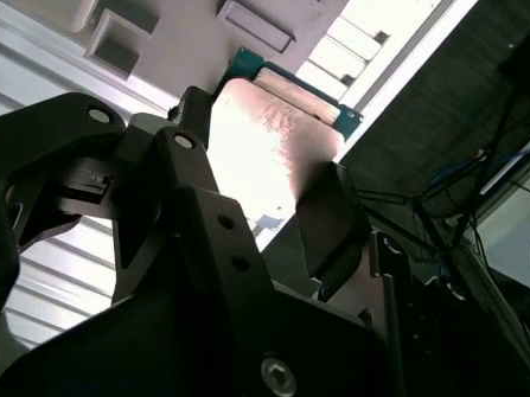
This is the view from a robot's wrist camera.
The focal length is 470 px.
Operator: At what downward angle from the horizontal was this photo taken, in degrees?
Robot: 55
